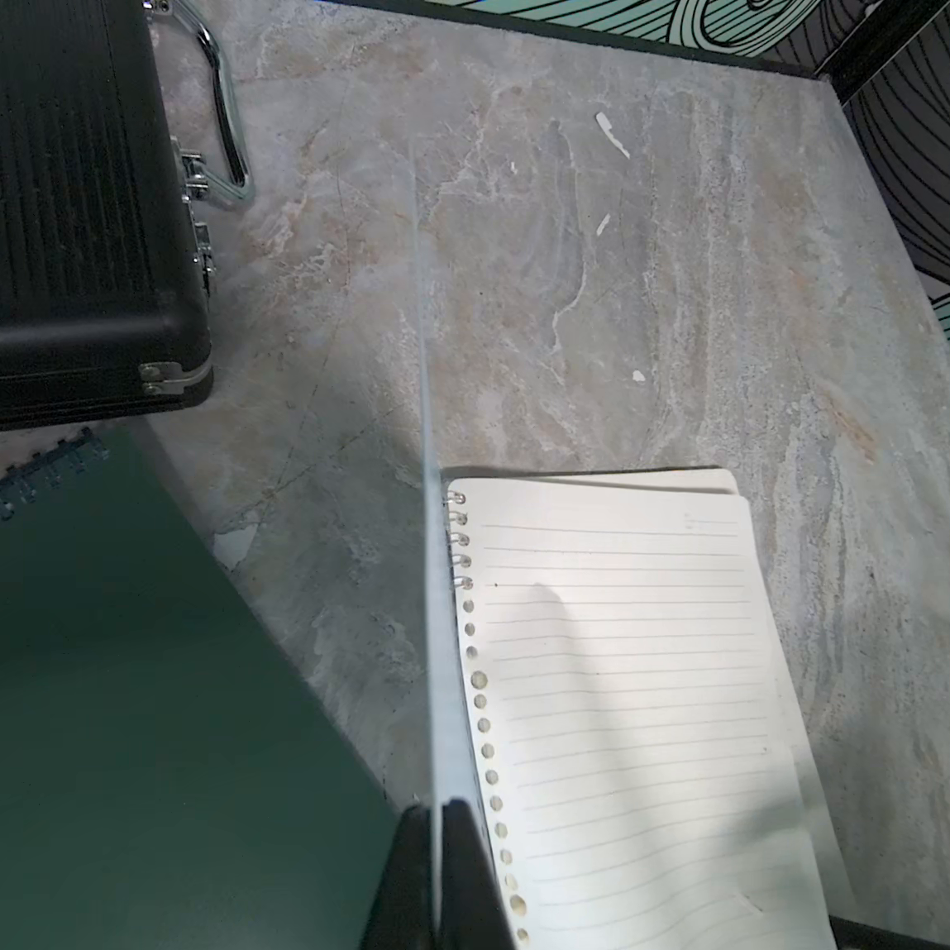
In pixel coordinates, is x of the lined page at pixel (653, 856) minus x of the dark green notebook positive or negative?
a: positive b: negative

a

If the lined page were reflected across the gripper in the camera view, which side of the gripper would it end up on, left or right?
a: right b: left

b

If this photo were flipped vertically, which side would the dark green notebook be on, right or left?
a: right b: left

b

